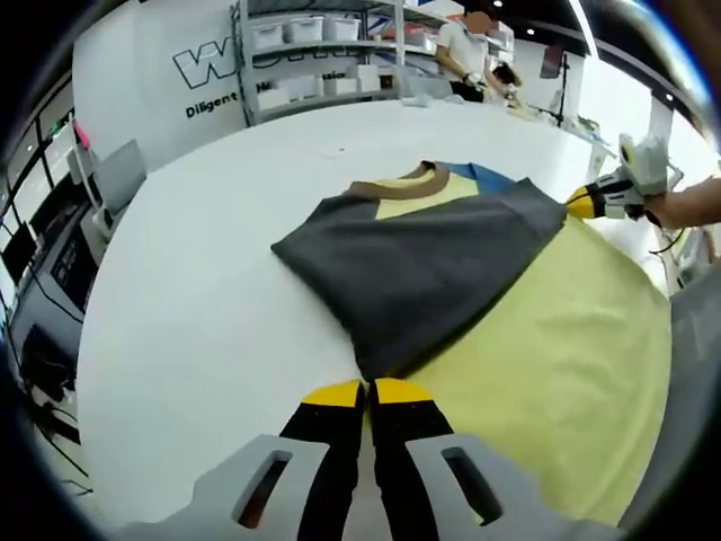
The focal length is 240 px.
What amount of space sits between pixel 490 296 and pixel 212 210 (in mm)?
336

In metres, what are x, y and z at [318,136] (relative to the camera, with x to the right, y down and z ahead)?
(-0.104, -0.297, 0.467)

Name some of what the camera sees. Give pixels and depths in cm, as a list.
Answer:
- garment (451,281): 15.5 cm
- round white table (203,327): 14.9 cm

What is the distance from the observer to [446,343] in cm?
13.4

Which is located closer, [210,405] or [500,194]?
[210,405]

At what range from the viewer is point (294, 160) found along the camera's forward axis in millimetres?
365

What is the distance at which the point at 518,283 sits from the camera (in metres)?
0.16

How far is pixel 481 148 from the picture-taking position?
40.8 centimetres

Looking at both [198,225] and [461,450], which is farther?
[198,225]

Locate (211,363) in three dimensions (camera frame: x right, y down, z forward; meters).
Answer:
(-0.105, 0.063, 0.129)

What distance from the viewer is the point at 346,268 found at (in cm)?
16.7

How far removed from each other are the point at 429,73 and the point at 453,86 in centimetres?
213.4

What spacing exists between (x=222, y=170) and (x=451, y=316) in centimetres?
47.0

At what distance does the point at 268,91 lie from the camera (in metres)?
1.42

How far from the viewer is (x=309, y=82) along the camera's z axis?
163.8 cm

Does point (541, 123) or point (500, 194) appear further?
point (541, 123)

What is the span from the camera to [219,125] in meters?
1.69

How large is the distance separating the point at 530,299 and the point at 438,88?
5.192 ft
